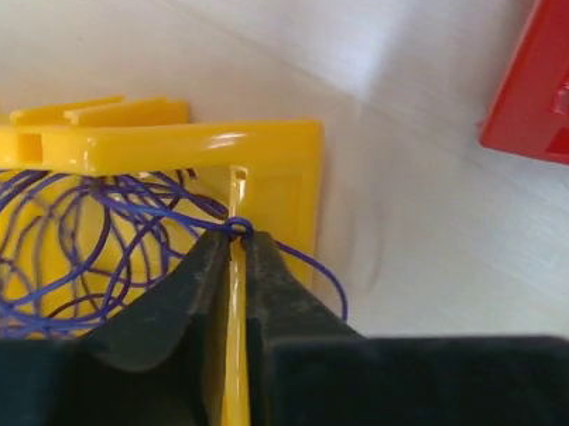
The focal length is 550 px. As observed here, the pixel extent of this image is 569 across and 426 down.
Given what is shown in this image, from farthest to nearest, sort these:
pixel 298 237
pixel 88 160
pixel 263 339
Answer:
1. pixel 298 237
2. pixel 88 160
3. pixel 263 339

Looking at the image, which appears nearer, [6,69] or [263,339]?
[263,339]

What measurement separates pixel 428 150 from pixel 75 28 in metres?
0.130

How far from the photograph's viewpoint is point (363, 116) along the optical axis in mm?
174

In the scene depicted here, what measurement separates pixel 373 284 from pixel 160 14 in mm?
117

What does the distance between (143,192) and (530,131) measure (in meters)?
0.123

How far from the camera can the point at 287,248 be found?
156 millimetres

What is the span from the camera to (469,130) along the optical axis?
0.548 ft

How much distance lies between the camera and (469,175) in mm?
171

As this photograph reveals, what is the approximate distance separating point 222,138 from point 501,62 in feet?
0.281

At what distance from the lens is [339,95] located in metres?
0.174

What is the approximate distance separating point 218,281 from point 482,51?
0.103m

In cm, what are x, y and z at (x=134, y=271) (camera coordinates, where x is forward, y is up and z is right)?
(21.0, -2.2, -5.7)

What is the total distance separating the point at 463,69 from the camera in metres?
0.162

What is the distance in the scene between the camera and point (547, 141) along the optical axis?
13.0 centimetres

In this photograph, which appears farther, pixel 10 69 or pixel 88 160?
pixel 10 69

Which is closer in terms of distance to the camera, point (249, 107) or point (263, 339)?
point (263, 339)

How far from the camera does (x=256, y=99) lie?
18.2 centimetres

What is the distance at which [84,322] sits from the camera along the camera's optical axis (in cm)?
21.1

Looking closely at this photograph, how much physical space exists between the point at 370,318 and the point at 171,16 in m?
0.124

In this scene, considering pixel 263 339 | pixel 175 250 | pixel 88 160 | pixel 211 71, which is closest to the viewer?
pixel 263 339

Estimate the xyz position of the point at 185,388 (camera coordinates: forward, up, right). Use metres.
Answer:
(0.073, -0.023, -0.013)

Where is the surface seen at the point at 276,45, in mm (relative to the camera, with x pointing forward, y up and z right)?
(175, 54, -3)
